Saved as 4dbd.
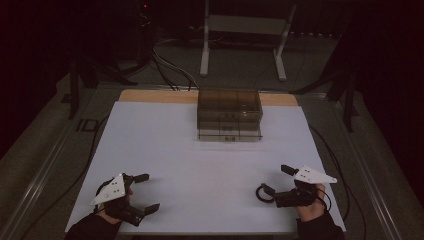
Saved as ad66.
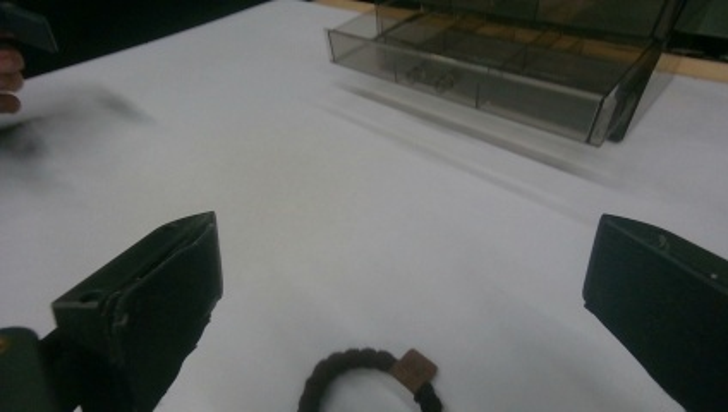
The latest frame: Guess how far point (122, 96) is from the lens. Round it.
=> 16 in
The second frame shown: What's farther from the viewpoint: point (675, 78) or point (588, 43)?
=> Point (675, 78)
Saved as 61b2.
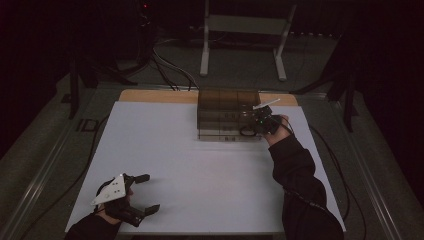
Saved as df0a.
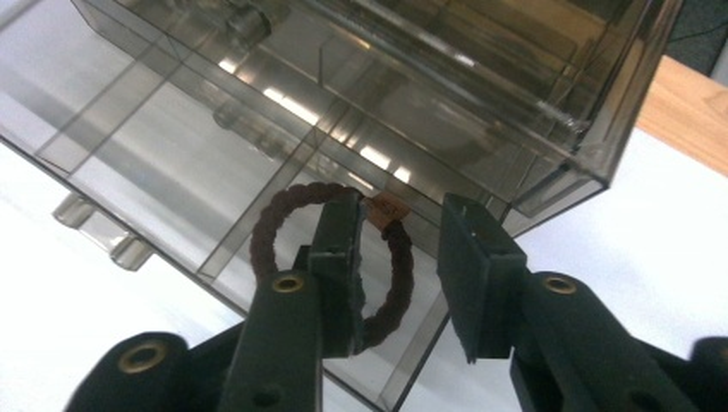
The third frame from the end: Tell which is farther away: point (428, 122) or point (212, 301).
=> Point (428, 122)
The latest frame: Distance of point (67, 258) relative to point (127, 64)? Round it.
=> 4 in
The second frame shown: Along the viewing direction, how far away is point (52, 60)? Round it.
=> 19 in
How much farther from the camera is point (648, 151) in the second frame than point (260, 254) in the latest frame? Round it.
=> 6 in
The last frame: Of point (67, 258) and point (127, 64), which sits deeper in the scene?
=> Point (127, 64)
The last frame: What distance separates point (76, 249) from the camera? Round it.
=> 7 in
